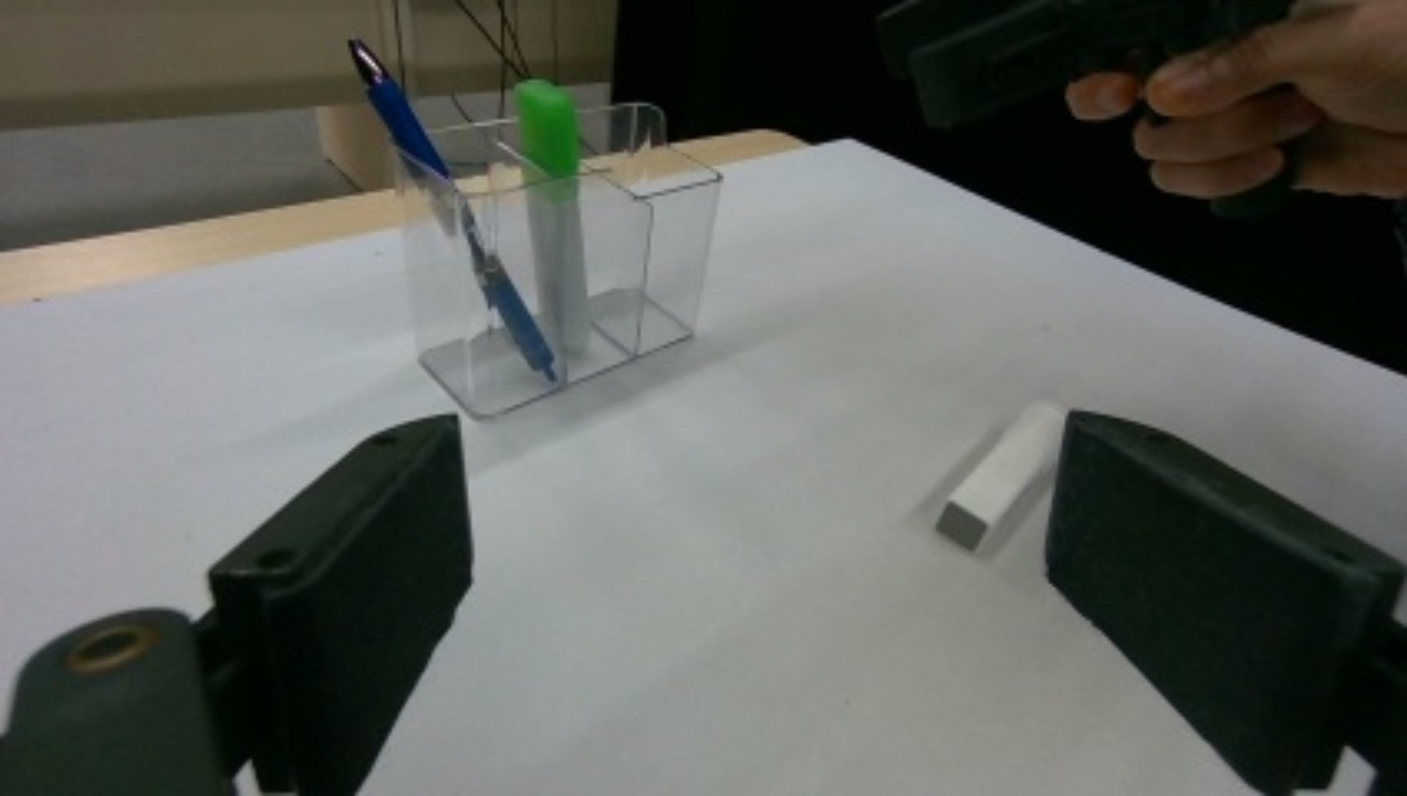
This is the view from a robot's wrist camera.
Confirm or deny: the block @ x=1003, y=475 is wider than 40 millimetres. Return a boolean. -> False
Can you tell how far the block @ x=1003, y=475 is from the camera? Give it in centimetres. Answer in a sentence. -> The camera sees the block @ x=1003, y=475 at a depth of 28.9 centimetres.
